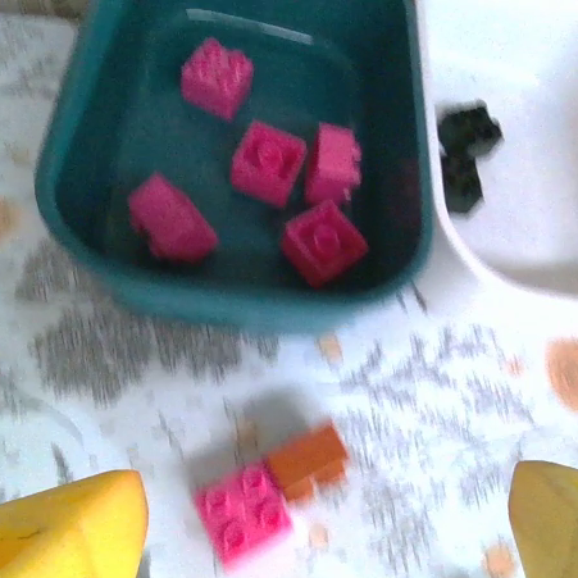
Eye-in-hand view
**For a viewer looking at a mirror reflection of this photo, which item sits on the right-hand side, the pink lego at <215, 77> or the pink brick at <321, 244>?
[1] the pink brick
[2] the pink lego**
[2] the pink lego

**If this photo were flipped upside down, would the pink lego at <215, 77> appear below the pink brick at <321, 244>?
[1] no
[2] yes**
[2] yes

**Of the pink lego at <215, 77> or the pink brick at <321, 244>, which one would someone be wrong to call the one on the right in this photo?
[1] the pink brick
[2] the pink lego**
[2] the pink lego

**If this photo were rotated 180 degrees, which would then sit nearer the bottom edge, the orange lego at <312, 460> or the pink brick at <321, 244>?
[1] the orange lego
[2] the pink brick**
[2] the pink brick

